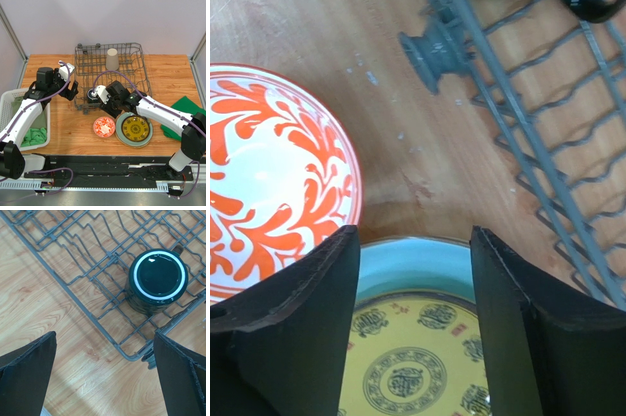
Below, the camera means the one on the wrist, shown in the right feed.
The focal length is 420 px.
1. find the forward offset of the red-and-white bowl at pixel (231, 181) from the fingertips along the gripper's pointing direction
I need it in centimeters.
Approx. 6.7 cm
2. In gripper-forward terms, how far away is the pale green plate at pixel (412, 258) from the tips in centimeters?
Approx. 4.0 cm
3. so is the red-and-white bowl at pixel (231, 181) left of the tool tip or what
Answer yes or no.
Yes
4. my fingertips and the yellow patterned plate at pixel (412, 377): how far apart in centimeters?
Approx. 16.4 cm
